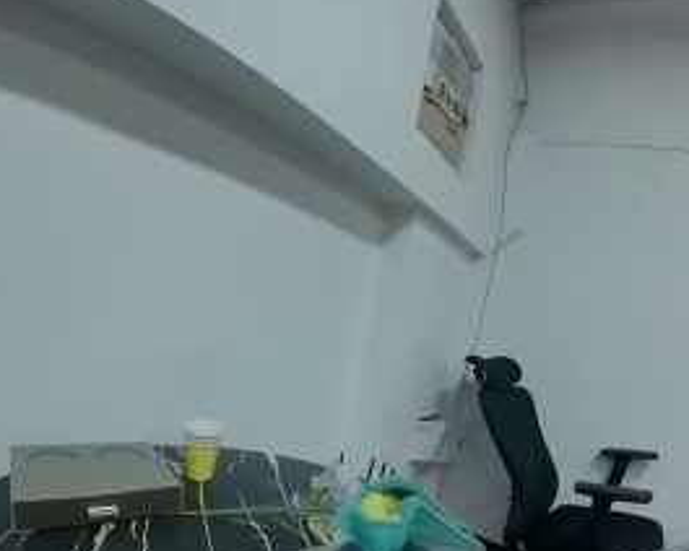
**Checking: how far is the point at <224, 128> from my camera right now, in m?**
0.859m

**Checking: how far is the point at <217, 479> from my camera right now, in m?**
0.648m

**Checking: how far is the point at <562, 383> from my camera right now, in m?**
1.593m

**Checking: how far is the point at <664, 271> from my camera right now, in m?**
1.444m

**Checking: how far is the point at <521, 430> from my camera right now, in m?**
1.443m

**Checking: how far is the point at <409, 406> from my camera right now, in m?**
1.517m

